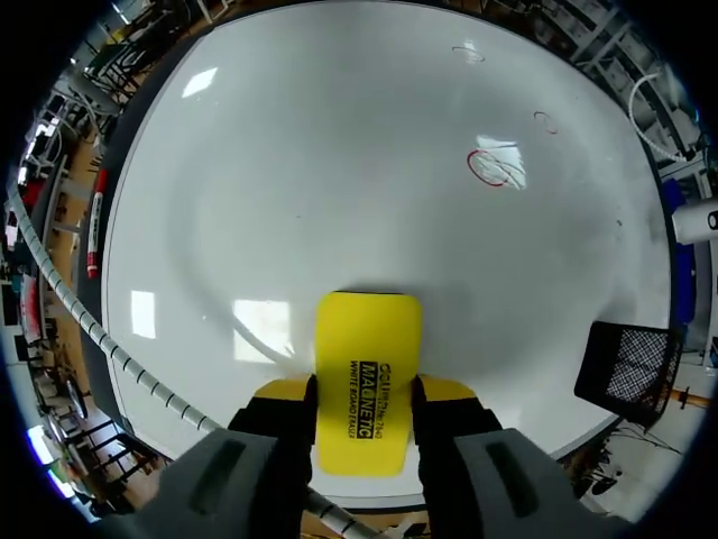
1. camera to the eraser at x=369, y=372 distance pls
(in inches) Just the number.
4.1
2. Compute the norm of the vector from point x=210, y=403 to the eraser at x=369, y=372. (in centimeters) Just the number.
12.6
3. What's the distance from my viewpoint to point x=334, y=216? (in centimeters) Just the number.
13.5
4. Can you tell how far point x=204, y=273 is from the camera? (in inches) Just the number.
5.2
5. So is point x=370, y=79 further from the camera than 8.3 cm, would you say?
Yep
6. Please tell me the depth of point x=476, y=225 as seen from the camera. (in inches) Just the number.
5.4
